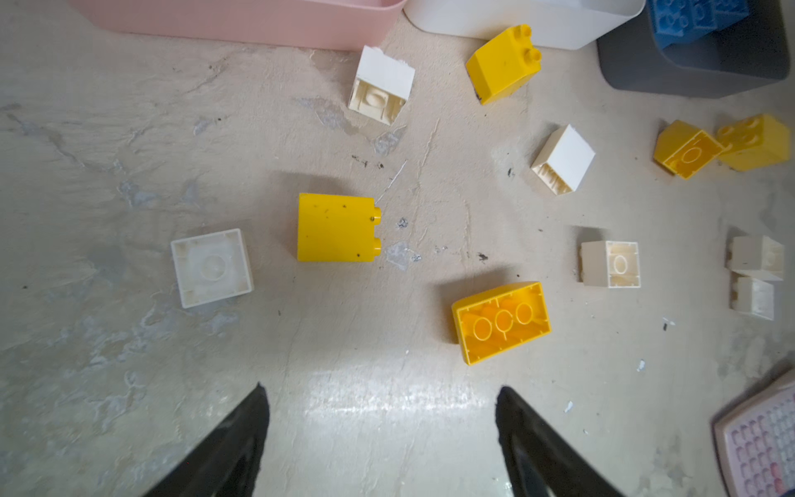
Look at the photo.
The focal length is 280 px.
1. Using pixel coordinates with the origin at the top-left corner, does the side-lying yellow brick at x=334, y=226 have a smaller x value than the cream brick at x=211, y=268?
No
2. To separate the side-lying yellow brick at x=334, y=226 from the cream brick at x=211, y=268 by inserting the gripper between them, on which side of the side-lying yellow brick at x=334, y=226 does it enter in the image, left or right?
Left
